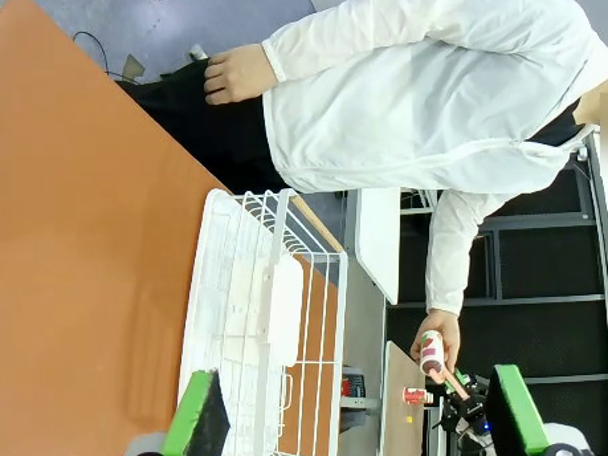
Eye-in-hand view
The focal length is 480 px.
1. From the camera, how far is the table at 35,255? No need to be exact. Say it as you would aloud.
forty-four centimetres
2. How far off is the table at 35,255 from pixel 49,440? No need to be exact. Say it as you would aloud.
nineteen centimetres
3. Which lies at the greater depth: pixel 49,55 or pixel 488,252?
pixel 488,252
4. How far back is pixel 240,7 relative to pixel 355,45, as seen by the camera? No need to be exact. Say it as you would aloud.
one hundred sixty-five centimetres
